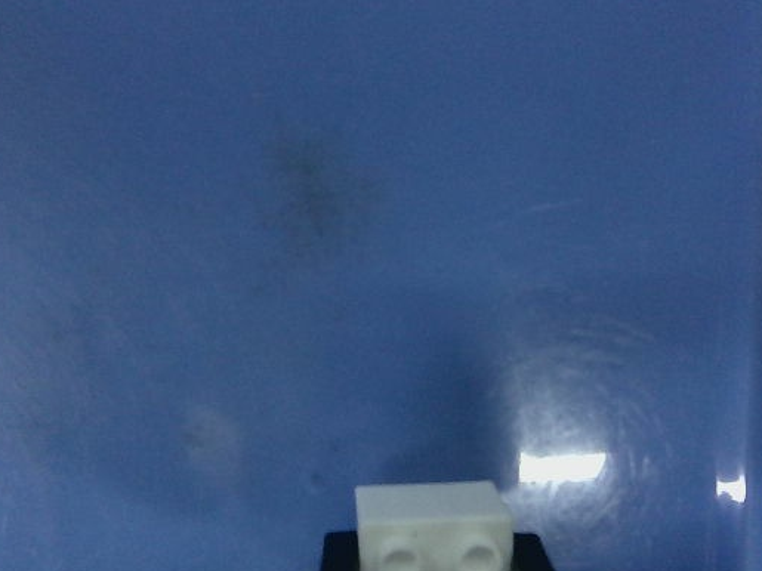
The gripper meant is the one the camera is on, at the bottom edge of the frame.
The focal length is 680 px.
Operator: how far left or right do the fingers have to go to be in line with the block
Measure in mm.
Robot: 2 mm left
